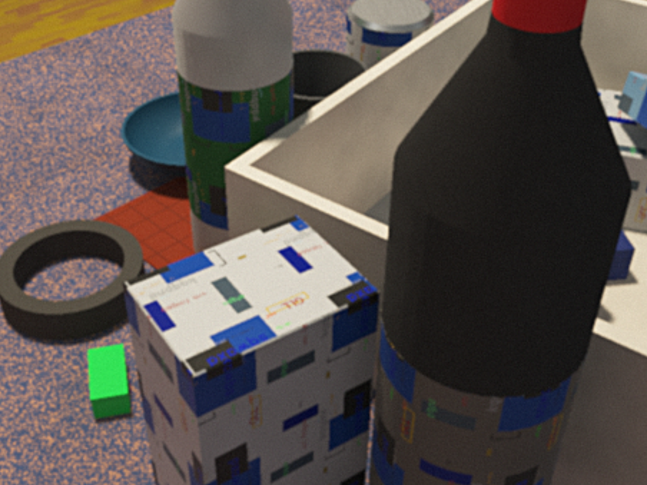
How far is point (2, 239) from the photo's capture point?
2.173ft

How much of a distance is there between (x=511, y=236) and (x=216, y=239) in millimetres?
349

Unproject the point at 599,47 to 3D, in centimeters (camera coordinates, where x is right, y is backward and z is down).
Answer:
(24.0, -76.5, -17.0)

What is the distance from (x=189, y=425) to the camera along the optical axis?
0.37 meters

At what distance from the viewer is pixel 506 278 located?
1.008 ft

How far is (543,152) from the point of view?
0.29 m

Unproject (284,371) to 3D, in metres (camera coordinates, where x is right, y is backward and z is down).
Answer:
(-0.017, -0.369, 0.054)

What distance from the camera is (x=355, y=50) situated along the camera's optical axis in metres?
0.73

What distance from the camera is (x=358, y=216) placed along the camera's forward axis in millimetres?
490

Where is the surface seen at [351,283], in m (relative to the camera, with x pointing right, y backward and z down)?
(0.012, -0.380, 0.018)

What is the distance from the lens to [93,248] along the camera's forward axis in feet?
2.11

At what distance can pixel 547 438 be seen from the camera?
373mm

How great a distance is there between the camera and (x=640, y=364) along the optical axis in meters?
0.41
